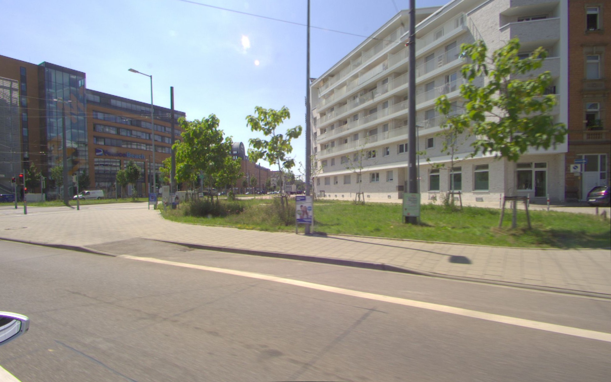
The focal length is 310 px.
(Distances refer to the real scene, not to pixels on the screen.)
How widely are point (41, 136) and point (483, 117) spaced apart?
90.2 m

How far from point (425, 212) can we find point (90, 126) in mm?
89510

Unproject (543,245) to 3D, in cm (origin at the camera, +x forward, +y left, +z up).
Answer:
(803, -611, -120)

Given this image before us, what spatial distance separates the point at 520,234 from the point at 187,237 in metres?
10.4

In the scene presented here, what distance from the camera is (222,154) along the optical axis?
19.1 meters

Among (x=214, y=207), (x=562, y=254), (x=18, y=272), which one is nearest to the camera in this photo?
(x=18, y=272)

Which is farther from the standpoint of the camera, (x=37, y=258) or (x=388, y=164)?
(x=388, y=164)

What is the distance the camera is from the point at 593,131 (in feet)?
78.9

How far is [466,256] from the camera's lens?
7151 millimetres

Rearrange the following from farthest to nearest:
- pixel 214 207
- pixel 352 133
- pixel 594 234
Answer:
pixel 352 133
pixel 214 207
pixel 594 234

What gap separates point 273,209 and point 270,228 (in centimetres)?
143

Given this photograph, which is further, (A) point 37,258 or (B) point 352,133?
(B) point 352,133

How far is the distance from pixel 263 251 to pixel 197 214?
35.1 feet

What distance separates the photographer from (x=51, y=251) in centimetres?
891

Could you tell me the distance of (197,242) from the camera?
9.79m

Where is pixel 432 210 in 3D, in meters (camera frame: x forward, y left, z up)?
(18.23, -7.40, -0.79)

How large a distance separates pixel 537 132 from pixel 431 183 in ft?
86.9

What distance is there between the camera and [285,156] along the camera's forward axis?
14235 mm

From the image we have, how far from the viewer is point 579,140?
956 inches

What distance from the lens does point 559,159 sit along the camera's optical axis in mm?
24831

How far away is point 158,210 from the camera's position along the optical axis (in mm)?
22713

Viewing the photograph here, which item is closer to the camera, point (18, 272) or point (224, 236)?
point (18, 272)

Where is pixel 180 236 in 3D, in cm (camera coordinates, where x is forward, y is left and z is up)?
(1070, 429, -132)
